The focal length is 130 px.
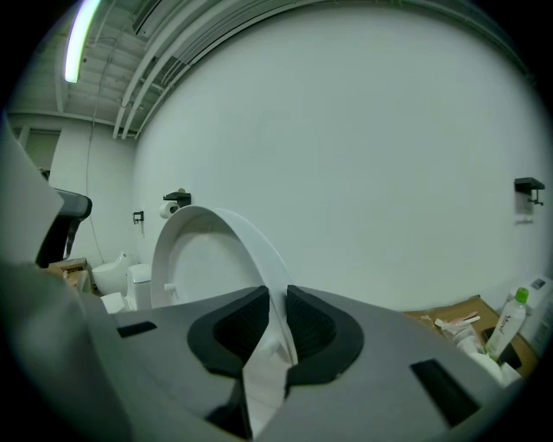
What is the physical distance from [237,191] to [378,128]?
512 millimetres

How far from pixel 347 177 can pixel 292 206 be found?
0.592 ft

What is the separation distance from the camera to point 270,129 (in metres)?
0.41

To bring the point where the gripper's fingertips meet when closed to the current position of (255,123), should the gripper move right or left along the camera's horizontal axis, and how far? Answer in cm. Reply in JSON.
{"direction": "left", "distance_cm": 8.2}

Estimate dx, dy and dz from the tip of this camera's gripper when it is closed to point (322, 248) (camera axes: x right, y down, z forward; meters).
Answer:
(0.136, 0.026, 0.257)

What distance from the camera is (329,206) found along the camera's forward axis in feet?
1.15

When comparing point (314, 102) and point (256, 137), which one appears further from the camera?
point (256, 137)

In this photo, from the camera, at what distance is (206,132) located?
547mm

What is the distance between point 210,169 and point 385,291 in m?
0.81

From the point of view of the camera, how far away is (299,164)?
0.38 m

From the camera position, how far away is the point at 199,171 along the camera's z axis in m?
0.57

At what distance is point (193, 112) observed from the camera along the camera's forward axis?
1.979 feet

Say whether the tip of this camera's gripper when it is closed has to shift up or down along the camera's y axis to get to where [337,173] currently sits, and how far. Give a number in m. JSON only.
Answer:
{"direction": "up", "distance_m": 0.188}

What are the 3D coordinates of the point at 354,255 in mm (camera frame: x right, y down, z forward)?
(214, 97, 327)

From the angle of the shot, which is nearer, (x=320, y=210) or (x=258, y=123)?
(x=320, y=210)

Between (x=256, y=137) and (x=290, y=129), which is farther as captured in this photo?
(x=256, y=137)

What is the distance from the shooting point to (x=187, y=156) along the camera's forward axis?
0.62 m

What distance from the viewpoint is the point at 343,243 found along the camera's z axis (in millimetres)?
339

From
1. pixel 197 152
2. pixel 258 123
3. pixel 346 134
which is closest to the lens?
pixel 346 134

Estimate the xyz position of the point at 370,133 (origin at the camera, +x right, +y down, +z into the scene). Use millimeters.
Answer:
(264, -252, 285)

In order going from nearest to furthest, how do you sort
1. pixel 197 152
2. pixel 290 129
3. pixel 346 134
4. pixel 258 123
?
pixel 346 134 → pixel 290 129 → pixel 258 123 → pixel 197 152

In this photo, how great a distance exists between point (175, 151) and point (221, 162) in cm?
52.7

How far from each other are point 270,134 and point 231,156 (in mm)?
187

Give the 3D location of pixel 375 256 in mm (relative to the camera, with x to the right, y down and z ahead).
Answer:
(268, 98, 304)

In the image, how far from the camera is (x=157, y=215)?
83.4cm

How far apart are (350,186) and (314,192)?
10.0 cm

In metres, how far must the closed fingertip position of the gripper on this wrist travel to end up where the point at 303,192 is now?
0.32
